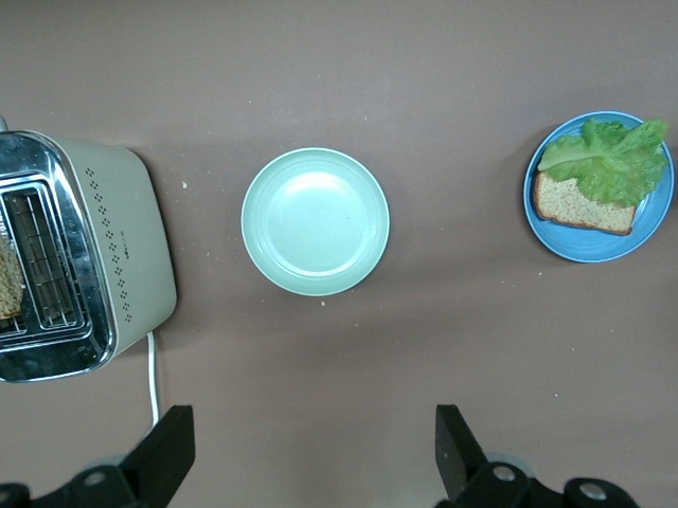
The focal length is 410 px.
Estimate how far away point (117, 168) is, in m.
0.471
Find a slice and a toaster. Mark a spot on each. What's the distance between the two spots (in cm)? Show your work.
Slice: at (561, 203), depth ≈ 54.6 cm
Toaster: at (81, 221), depth ≈ 39.4 cm
Difference in the image plane ≈ 54.8 cm
Depth difference = 54.6 − 39.4 = 15.2 cm
Total distance = √(difference in the image plane² + depth difference²) = √(54.8² + 15.2²) = 56.9 cm
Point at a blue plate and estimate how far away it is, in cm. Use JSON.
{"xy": [585, 246], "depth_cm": 56.3}
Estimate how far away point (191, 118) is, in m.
0.547
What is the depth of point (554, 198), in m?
0.544
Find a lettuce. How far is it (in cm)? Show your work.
Position in the image: (618, 163)
Opposite edges: (602, 203), (604, 122)
Size in the image = √((604 − 602)² + (203 − 122)²) = 81 px
Physical size ≈ 10.3 cm
Depth = focal length × physical size / size in the image = 410 × 10.3 / 81 = 52.1 cm
